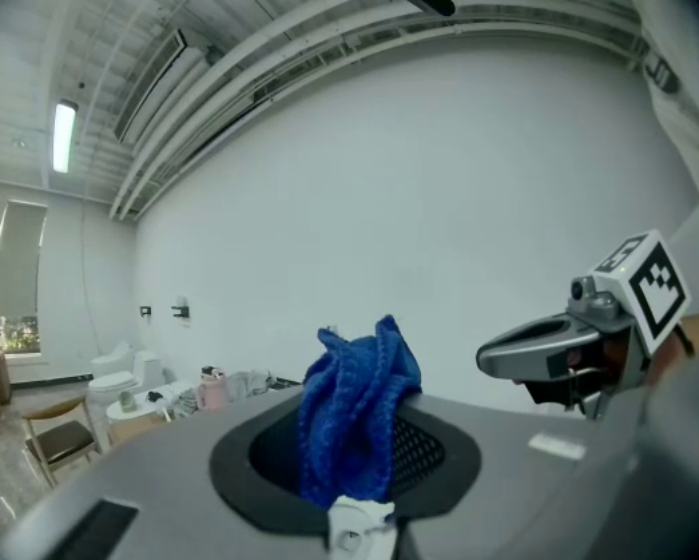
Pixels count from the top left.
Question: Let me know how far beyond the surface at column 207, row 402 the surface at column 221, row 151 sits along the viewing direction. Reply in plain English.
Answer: Roughly 33.6 in.

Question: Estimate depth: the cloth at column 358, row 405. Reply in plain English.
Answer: Maybe 3.3 in.

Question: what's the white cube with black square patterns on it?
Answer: a fiducial marker cube

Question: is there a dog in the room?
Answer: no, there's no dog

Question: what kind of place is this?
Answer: an indoor room with white walls

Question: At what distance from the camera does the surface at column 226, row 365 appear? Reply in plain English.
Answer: Somewhere near 46.9 in.

